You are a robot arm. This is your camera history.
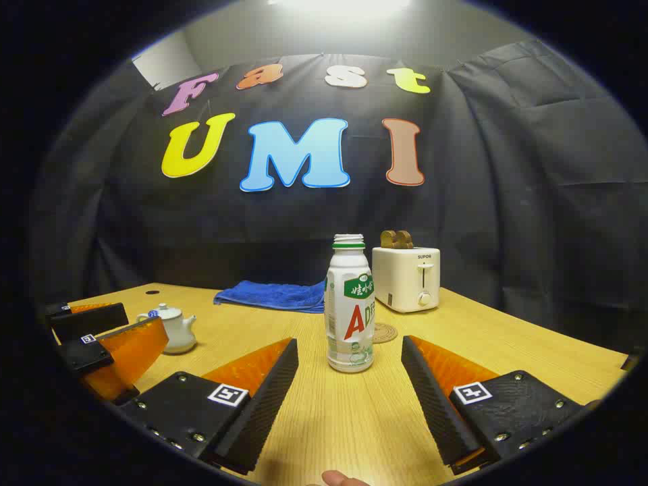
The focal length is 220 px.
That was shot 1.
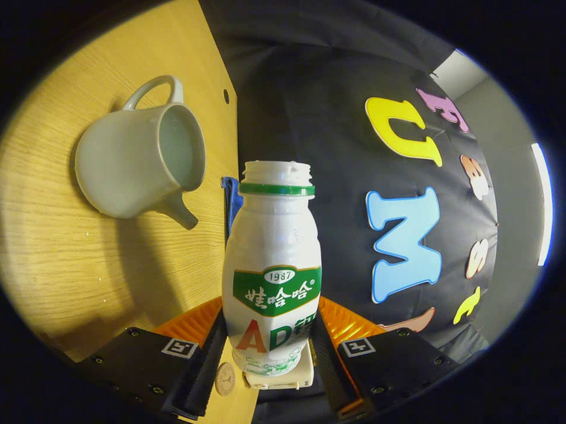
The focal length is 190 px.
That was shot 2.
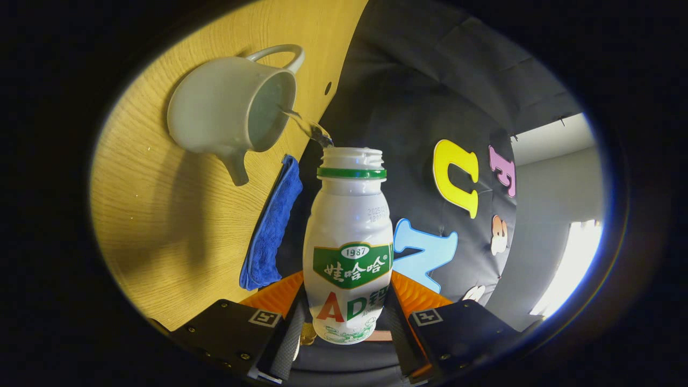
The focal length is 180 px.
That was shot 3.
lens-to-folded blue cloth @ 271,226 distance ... 35.4 centimetres.
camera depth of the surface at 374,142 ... 58.4 centimetres.
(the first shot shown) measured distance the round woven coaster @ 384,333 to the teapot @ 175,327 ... 35.5 centimetres.
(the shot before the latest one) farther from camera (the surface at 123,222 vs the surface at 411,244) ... The surface at 411,244.
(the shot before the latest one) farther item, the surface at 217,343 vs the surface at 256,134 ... The surface at 256,134.
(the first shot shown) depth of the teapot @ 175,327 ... 23.9 centimetres.
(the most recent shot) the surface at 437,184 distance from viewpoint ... 55.0 centimetres.
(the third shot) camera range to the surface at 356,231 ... 8.3 centimetres.
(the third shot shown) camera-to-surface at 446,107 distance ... 55.0 centimetres.
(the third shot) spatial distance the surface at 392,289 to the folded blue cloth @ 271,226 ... 32.1 centimetres.
